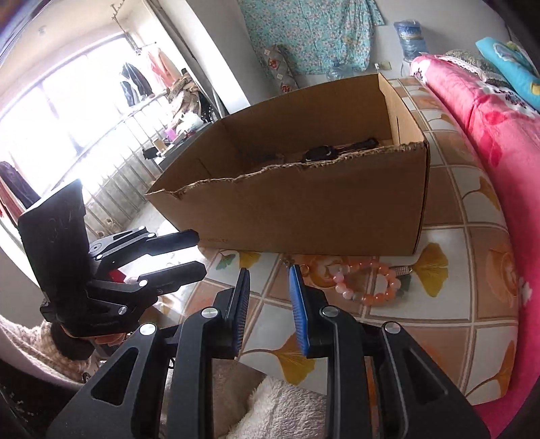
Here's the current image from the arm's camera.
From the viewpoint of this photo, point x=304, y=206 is 14.8 centimeters away.
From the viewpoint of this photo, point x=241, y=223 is 19.9 centimeters away.
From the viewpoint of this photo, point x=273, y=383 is 13.6 centimeters away.
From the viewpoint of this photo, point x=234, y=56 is 144.5 centimeters away.
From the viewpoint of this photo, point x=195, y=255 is 29.8 centimeters away.
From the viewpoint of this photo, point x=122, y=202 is 204.6 centimeters away.
